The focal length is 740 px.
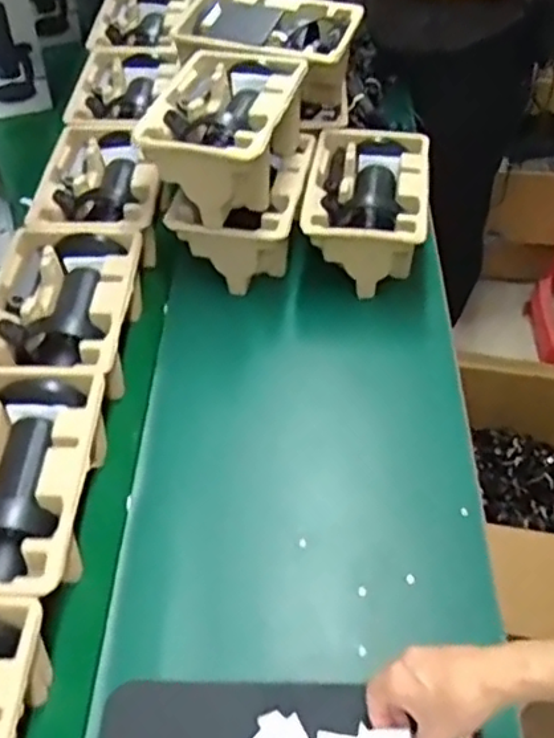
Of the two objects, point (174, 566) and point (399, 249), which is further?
point (399, 249)

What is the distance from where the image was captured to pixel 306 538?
2.327ft

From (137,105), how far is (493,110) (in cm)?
82.2

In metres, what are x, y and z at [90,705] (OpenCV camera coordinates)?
(-0.156, 0.282, 0.623)

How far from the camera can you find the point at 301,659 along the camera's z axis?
0.65m

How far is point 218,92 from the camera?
2.890ft

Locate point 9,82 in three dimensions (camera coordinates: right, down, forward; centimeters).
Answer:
(-43.3, -46.4, 121.3)

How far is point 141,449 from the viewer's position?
31.09 inches

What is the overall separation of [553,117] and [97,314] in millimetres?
1740

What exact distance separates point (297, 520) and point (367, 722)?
208 mm

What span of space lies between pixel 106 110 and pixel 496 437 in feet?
3.43

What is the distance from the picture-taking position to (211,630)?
669 mm

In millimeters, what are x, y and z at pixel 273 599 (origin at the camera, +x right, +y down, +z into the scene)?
(-3, 214, 684)

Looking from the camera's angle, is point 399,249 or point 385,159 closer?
point 399,249

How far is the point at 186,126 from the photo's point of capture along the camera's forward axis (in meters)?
0.82

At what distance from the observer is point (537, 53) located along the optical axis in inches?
54.12

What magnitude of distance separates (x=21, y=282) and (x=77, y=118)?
335 mm

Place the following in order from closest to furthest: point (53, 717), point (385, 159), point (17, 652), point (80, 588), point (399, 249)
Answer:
point (17, 652)
point (53, 717)
point (80, 588)
point (399, 249)
point (385, 159)

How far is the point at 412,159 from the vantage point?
3.083 ft

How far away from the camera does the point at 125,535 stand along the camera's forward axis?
724 mm

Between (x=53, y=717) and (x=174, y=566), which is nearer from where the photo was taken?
(x=53, y=717)

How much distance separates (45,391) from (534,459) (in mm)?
1121

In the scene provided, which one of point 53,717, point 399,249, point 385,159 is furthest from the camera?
point 385,159
